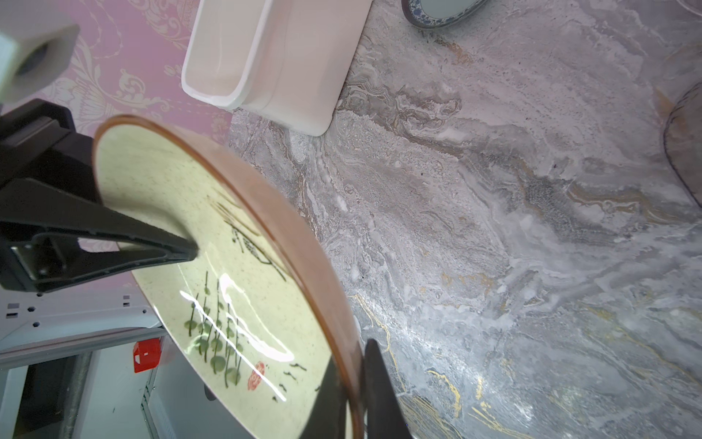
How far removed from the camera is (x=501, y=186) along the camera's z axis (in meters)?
0.29

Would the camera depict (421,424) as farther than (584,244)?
Yes

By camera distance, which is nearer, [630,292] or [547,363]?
[630,292]

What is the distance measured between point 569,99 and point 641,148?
0.250ft

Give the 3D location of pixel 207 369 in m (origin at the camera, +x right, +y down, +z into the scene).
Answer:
(-0.101, 0.100, 0.172)

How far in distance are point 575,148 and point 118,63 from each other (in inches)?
32.88

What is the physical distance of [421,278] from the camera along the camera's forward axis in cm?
33.2

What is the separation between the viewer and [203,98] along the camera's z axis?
1.190 feet

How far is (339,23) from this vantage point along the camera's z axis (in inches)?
15.43

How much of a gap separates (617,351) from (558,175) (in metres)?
0.16

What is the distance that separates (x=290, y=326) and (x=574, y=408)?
0.954 ft

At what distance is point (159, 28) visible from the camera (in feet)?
1.89

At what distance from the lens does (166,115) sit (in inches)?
24.73

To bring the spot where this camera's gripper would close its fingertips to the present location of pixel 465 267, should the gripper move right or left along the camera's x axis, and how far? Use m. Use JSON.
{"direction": "right", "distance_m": 0.140}

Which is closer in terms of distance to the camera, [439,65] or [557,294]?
[557,294]

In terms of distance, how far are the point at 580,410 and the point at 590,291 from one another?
0.344ft

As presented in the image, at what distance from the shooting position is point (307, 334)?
12.5 cm

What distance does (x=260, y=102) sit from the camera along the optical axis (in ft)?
1.14

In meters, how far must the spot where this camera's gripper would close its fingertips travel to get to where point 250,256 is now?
0.07

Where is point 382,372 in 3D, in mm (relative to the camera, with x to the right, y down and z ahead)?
(10, 47, 78)

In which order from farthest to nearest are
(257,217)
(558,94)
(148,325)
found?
(148,325) → (558,94) → (257,217)

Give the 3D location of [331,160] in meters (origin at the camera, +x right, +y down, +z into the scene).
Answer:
(-0.036, -0.094, 0.450)

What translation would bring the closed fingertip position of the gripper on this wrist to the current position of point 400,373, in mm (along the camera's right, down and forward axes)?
(67, 149, 239)

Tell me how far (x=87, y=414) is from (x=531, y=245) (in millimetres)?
1195

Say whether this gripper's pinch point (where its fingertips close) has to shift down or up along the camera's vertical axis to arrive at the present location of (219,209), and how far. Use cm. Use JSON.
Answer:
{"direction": "up", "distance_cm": 5.4}

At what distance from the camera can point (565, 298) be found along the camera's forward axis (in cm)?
24.7

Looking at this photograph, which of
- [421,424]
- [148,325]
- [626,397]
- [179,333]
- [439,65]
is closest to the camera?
[179,333]
